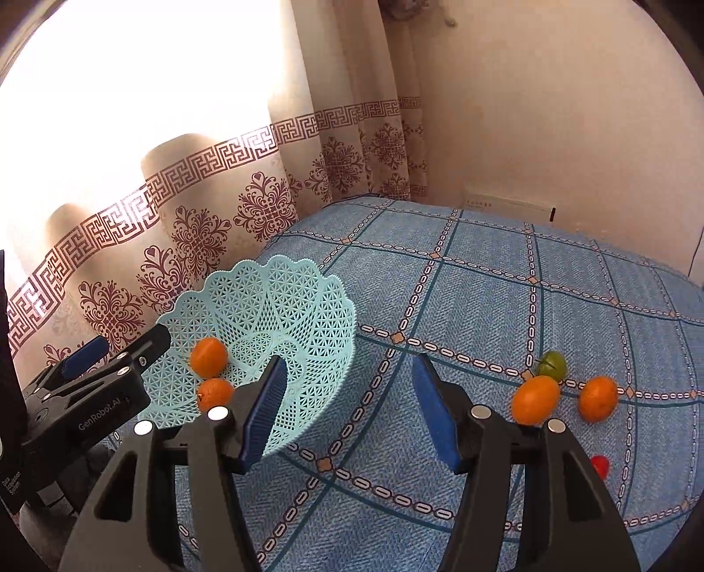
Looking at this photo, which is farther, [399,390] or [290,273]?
[290,273]

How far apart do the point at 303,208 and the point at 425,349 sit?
42.8 centimetres

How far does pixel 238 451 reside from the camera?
0.199ft

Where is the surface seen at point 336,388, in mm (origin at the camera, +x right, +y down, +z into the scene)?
(-8, 62, 164)

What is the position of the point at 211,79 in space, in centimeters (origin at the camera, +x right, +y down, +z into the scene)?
(-21.5, -32.9, 28.6)

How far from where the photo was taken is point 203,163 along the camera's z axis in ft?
1.196

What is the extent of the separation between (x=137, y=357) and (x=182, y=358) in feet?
0.479

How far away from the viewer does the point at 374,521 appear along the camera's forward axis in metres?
0.132

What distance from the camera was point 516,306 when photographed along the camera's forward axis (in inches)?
9.63

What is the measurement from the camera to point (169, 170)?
1.047 ft

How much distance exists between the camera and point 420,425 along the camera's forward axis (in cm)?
18.1

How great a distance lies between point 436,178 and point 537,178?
0.449 meters

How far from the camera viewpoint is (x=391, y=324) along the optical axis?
259 millimetres

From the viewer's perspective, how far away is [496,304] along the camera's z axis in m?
0.252

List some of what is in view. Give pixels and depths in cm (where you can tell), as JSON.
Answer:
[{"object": "blue checked bed", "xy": [484, 299], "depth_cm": 25.9}, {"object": "rounder orange fruit", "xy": [597, 398]}, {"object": "green tomato", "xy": [552, 364], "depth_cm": 16.9}, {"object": "small red tomato", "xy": [599, 467]}, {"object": "oval orange fruit", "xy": [535, 399], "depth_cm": 15.0}]

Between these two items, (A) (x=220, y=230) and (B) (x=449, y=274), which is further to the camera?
(A) (x=220, y=230)

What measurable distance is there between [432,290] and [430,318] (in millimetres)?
38

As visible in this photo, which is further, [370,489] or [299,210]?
[299,210]
